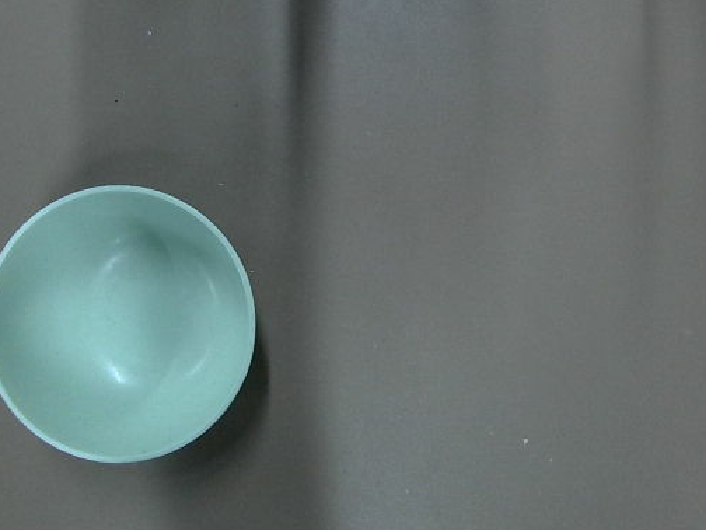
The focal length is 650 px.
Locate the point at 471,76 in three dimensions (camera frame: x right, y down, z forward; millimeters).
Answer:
(68, -108, 364)

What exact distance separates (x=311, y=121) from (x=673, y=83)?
207 mm

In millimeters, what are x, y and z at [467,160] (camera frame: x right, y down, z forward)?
(65, -60, 367)

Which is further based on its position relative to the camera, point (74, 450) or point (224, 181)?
point (224, 181)

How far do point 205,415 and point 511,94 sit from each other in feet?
0.790

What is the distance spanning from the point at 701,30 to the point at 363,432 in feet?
0.981

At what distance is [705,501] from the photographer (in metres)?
0.369

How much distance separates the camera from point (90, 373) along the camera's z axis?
0.367 m

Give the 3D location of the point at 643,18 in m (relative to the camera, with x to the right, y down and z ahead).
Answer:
(0.165, -0.140, 0.360)

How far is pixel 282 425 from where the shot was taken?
0.377m

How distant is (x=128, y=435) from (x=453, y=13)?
29.1 cm

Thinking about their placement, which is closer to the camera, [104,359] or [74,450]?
[74,450]

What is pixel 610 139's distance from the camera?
14.29 inches

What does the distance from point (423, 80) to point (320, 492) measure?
243 mm

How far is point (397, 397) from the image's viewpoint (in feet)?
1.225

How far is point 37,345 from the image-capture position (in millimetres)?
349

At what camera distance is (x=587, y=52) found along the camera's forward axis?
1.186 feet

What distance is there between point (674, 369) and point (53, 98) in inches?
15.27

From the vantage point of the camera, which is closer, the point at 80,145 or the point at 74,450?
the point at 74,450

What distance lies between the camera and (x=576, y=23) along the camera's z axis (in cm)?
36.1

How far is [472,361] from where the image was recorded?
1.217 ft
